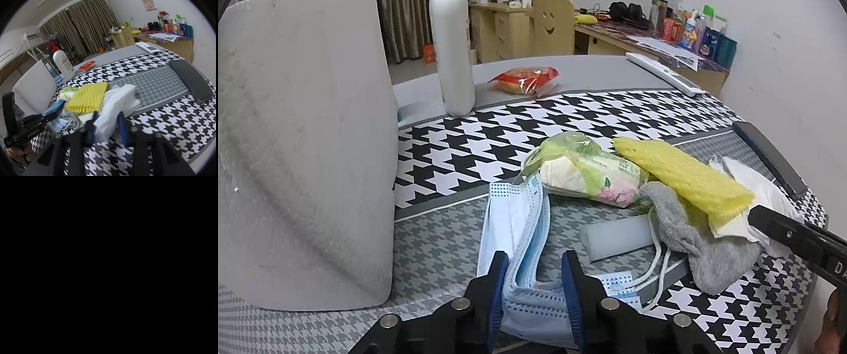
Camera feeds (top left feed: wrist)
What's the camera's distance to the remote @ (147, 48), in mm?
About 278 mm.
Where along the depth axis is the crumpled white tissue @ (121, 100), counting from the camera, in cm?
Roughly 12.4 cm.
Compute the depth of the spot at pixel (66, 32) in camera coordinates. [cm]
I'd estimate 250.3 cm.
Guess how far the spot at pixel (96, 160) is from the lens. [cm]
Maybe 9.7 cm.
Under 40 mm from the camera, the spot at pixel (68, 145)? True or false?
False.
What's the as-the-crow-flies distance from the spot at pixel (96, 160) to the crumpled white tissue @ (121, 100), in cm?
Around 10.8 cm.
